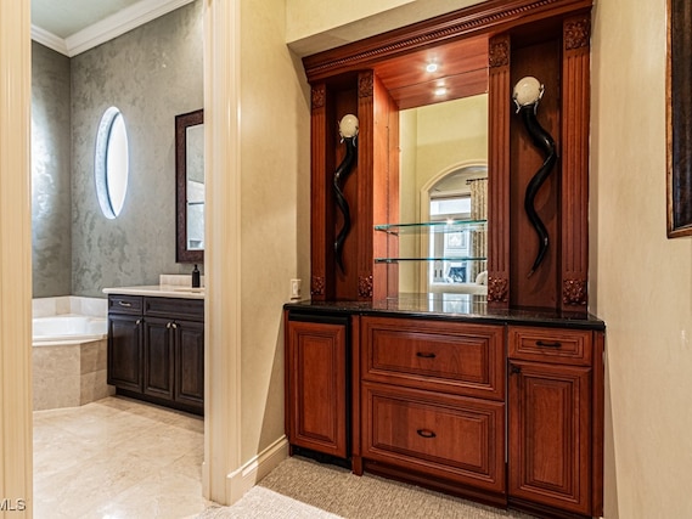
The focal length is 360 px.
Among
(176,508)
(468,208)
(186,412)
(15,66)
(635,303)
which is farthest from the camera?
(186,412)

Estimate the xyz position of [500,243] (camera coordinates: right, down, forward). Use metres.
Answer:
(0.87, -0.09, 2.09)

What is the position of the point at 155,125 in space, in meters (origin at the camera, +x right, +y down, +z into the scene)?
(-1.93, -1.35, 3.58)

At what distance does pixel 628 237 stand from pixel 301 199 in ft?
5.73

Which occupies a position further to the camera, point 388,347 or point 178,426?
point 178,426

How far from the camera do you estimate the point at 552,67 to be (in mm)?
2128

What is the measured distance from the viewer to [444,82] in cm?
247

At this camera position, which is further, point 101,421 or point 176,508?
point 101,421

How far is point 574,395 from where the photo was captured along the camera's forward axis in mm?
1621

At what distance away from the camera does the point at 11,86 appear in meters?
0.97

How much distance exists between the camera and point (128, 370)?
3.09 meters

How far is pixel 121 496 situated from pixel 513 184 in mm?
2746

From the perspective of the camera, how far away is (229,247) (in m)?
1.82

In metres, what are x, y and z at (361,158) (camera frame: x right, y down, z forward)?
(0.10, -0.68, 2.45)

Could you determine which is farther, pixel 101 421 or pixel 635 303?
pixel 101 421

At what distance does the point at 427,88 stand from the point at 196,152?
2.15 meters

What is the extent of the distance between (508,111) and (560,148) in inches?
13.5

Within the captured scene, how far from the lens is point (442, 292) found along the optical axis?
2.50 meters

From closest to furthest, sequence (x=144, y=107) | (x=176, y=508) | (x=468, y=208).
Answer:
(x=176, y=508), (x=468, y=208), (x=144, y=107)

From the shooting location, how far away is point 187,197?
11.1 feet

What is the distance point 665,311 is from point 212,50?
6.88 ft

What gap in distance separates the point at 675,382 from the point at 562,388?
852 mm

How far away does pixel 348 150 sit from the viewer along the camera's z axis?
2.52 m
